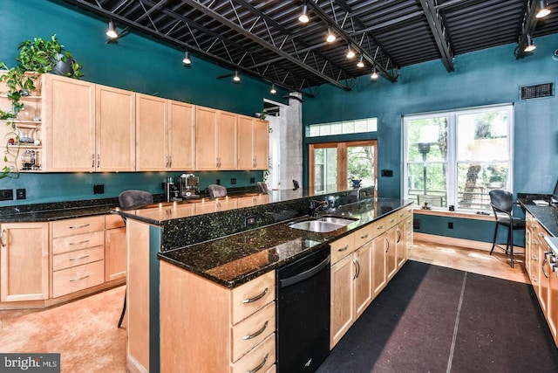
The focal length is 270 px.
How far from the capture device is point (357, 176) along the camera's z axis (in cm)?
668

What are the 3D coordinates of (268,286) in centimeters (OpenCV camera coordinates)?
(-6, 53, 143)

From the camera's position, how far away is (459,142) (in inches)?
208

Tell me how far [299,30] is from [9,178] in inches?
170

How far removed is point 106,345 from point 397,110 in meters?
6.18

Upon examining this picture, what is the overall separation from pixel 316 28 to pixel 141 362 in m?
4.65

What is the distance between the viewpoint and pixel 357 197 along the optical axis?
167 inches

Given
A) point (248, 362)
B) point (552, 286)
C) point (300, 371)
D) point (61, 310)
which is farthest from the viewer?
point (61, 310)

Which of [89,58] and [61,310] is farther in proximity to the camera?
[89,58]

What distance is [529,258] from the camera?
3.40 m

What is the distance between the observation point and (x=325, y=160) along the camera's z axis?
727cm

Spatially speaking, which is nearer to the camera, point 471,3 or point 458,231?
point 471,3

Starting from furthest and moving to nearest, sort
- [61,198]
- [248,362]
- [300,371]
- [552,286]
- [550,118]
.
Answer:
[550,118] → [61,198] → [552,286] → [300,371] → [248,362]

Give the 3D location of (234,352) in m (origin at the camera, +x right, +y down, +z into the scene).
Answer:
(-0.21, 0.76, 1.25)

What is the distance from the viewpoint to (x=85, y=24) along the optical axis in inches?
144

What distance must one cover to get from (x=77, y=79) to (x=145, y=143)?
105cm

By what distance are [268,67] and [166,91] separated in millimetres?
2291

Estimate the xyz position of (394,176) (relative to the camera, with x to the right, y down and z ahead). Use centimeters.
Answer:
(257, -23, 603)

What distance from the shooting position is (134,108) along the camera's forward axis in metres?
3.75

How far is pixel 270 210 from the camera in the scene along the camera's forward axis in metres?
2.41

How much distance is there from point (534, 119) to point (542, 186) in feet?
3.70

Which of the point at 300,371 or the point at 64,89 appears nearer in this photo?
the point at 300,371

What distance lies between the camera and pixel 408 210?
13.0ft
